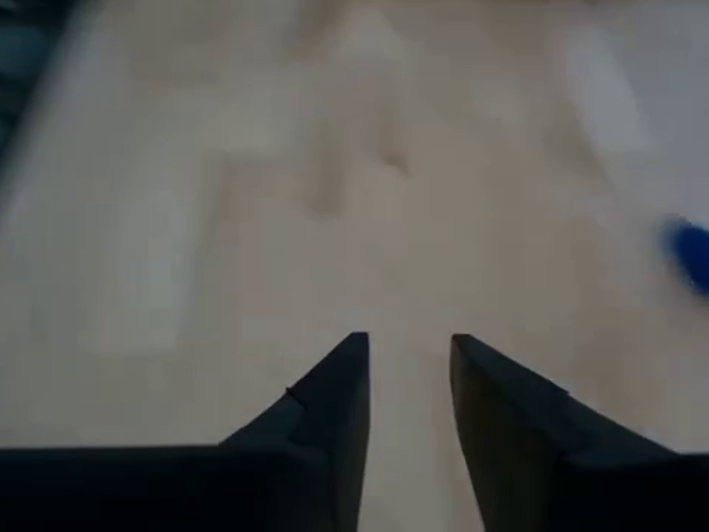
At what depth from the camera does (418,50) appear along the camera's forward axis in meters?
0.376

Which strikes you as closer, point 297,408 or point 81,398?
point 297,408

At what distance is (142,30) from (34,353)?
0.269 metres

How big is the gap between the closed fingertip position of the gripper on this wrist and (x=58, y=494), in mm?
81

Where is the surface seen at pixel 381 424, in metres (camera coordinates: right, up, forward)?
(0.013, -0.074, 0.224)

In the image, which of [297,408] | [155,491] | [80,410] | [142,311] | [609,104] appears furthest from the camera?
[609,104]

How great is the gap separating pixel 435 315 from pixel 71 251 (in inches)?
8.05

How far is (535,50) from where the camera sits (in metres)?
0.383

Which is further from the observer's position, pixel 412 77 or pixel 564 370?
pixel 412 77

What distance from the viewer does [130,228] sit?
0.916ft

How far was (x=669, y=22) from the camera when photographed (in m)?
0.411

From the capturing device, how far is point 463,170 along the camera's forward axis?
31.1 centimetres

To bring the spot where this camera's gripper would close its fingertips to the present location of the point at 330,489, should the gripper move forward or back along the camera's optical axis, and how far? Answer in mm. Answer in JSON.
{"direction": "back", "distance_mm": 53}

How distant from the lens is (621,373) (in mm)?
241

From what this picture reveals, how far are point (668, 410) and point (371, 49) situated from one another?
0.315m

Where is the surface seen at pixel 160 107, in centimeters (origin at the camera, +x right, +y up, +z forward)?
(-13.4, 11.0, 33.4)

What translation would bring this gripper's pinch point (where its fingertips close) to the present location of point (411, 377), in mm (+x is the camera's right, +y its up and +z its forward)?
(15, -36, 128)

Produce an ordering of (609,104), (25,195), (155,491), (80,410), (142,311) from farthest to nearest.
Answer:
1. (609,104)
2. (25,195)
3. (142,311)
4. (80,410)
5. (155,491)

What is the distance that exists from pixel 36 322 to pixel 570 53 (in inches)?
16.37

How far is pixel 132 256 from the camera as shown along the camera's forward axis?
0.269 meters

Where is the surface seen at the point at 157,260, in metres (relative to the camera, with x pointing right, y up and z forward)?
(-0.109, 0.003, 0.268)

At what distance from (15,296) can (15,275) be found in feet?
0.044

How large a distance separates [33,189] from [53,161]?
0.078 feet

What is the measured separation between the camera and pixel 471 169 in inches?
12.30

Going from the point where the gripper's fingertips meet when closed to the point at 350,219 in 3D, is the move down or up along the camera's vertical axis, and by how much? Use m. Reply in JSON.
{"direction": "up", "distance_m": 0.047}

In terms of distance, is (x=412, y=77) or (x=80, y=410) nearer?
(x=80, y=410)

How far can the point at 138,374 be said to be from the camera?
234mm
